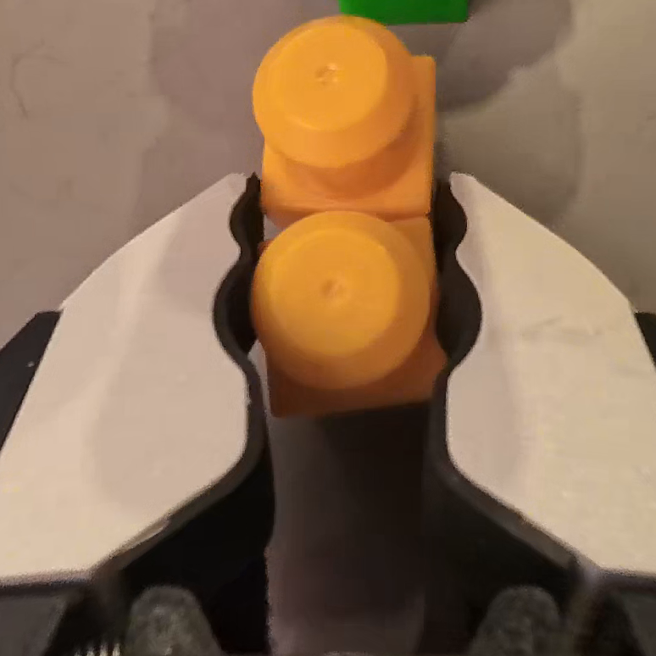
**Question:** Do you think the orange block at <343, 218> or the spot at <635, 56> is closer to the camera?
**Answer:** The orange block at <343, 218>

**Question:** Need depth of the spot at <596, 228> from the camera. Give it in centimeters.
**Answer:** 14.9 cm

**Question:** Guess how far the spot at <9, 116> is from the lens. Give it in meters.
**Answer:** 0.179 m

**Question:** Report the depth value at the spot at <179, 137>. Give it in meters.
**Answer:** 0.170 m

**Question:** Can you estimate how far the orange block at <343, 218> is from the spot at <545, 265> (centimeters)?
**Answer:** 3.1 cm

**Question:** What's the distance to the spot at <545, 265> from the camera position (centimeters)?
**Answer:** 9.9 cm

